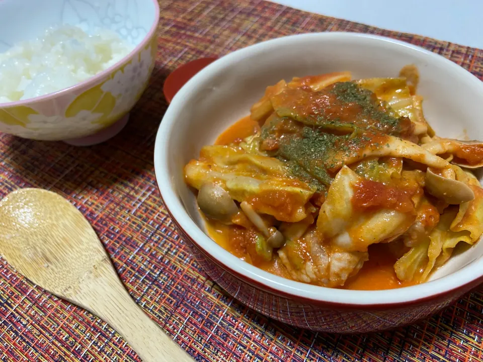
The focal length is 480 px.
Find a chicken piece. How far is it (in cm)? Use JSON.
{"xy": [319, 261], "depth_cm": 20.7}
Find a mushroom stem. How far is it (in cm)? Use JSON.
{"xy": [261, 226], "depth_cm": 22.1}
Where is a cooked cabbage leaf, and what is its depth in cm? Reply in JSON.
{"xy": [252, 181], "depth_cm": 22.4}
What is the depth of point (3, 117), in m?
0.255
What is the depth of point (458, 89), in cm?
24.6
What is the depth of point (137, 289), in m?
0.238
